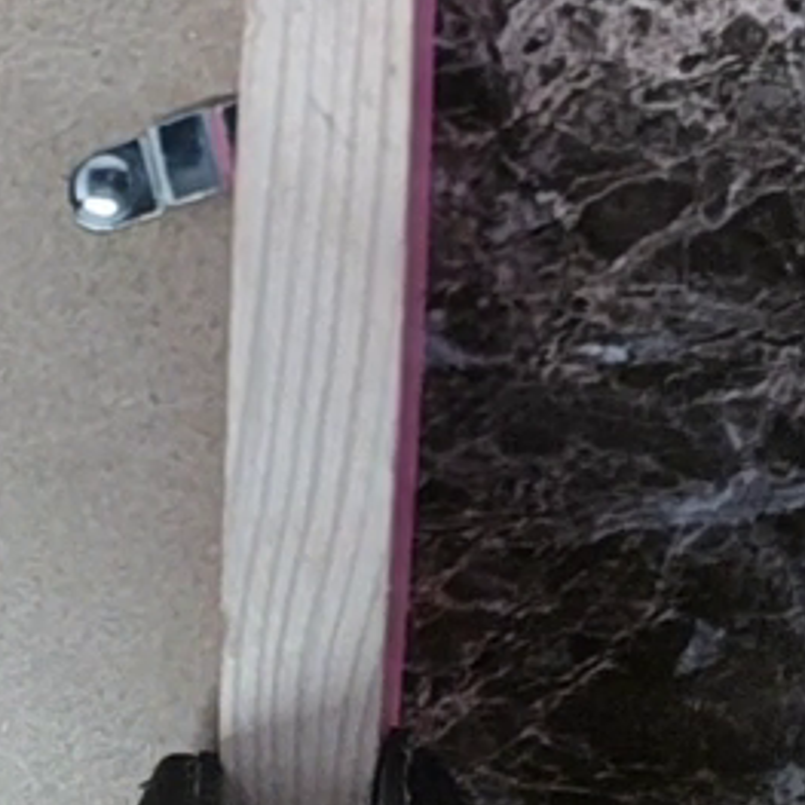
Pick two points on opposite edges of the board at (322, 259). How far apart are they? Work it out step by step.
Physical size ≈ 1.5 cm
Edge pixels: (237, 256), (420, 263)
Size in pixels = √((420 - 237)² + (263 - 256)²) = 183 px
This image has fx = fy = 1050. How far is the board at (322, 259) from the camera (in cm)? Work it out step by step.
Distance from the camera = focal length × physical size / size in pixels = 1050 × 1.5 / 183 = 8.6 cm
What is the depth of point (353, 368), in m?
0.085
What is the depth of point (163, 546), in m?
0.099
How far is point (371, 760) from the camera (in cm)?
8.1
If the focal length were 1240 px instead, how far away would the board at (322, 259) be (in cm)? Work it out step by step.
Distance from the camera = focal length × physical size / size in pixels = 1240 × 1.5 / 183 = 10.2 cm
